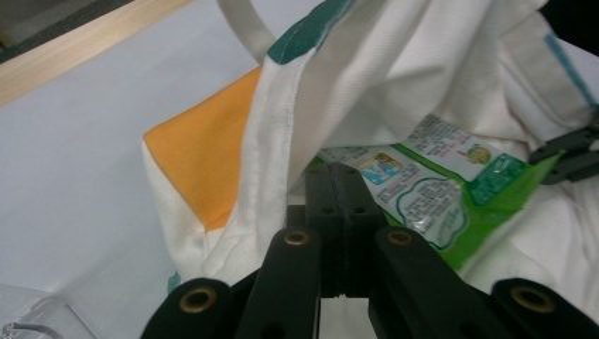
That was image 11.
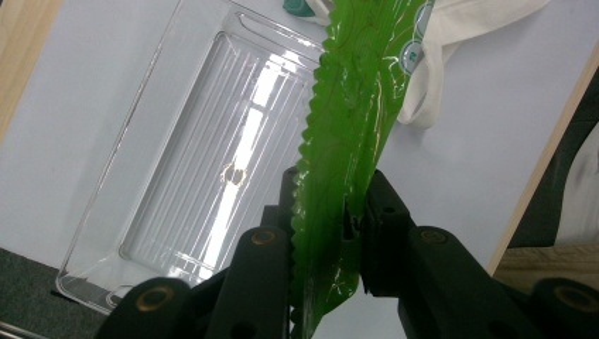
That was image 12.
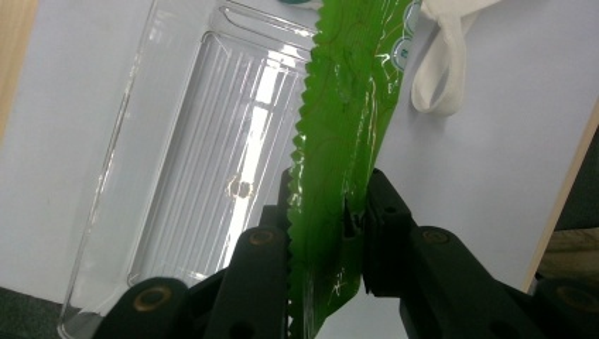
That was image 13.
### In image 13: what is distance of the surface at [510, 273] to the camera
0.284 m

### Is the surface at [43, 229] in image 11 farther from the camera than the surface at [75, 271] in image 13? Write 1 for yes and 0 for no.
0

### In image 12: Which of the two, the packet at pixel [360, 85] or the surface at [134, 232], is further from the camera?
the surface at [134, 232]

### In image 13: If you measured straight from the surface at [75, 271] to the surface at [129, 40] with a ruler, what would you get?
0.220 m

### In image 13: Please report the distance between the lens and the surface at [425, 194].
0.278 m

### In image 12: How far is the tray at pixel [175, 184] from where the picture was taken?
0.305 m

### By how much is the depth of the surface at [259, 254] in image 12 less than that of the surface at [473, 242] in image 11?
0.099 m

